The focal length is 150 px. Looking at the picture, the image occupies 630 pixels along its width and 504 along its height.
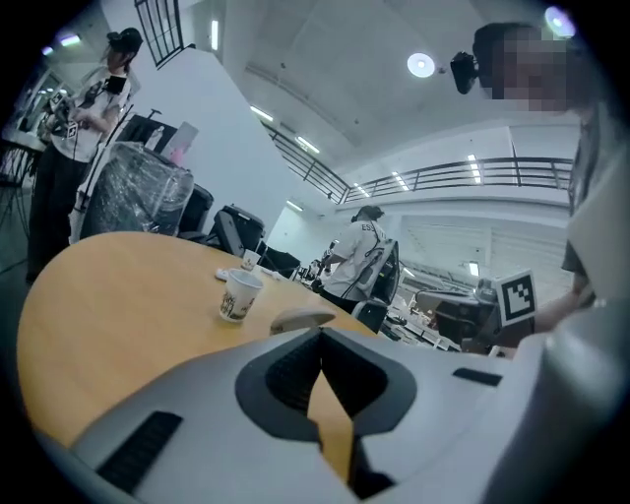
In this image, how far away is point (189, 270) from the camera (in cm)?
33.4

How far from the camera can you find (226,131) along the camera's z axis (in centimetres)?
174.1

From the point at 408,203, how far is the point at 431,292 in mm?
2865

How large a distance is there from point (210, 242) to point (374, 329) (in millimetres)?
1334

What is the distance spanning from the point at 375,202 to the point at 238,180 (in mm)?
2682

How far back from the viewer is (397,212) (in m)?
2.571

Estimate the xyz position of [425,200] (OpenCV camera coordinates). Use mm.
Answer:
(1844, -909, 2157)

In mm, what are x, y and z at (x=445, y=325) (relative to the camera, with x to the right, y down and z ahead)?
(203, 116, 181)

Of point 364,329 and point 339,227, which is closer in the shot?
point 364,329

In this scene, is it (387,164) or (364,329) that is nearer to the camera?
(364,329)

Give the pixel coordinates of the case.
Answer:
(303, 320)

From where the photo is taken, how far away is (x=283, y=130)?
5.421m

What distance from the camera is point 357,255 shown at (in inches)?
40.84

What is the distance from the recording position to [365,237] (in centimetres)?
104.5

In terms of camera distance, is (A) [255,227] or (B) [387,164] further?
(B) [387,164]

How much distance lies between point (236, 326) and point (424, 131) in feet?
17.813

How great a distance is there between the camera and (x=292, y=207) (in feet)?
16.645

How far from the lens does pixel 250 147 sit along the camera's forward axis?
199.7 centimetres
